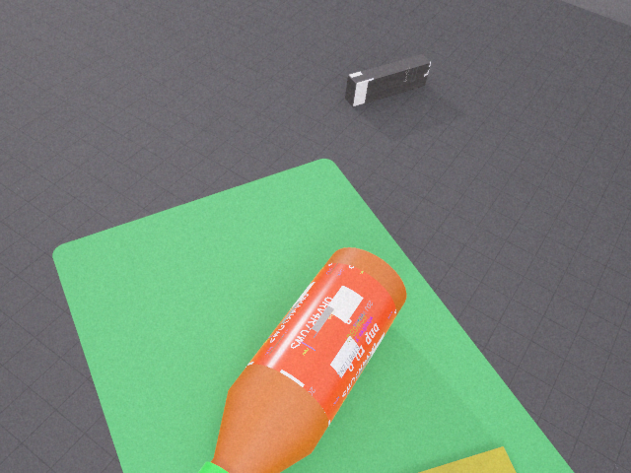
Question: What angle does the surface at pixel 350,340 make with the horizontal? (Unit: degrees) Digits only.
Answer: 36

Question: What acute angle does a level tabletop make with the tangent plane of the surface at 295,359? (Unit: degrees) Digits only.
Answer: 4

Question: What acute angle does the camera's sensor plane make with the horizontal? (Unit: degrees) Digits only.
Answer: 39

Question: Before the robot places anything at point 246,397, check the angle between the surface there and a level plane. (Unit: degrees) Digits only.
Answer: 36

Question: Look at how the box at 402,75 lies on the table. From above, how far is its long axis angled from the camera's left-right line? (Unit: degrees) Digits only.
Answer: 29

